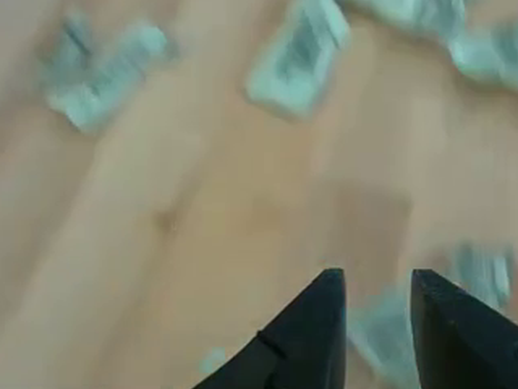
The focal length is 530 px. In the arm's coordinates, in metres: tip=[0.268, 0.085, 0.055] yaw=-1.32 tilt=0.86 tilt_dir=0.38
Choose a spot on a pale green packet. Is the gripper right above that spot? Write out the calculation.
Pale green packet: at (288, 75)
Where the gripper would land: (403, 367)
Offset right in the image ≈ -0.042 m
Offset up in the image ≈ 0.123 m
Image right, in the arm's axes = (cos(yaw), sin(yaw)) = (cos(-1.32), sin(-1.32)) = (0.248, -0.969)
Image up, in the arm's axes = (-sin(yaw), cos(yaw)) = (0.969, 0.248)
Move = offset right × image right + offset up × image up = -0.042 × (0.248, -0.969) + 0.123 × (0.969, 0.248) = (0.109, 0.071) m
Target = tip + move = (0.268, 0.085) + (0.109, 0.071) = (0.377, 0.156) m
Length of the move = √(0.109² + 0.071²) = 0.130 m
Lined up (within 0.02 m)? 0.130 ≥ 0.02, so no
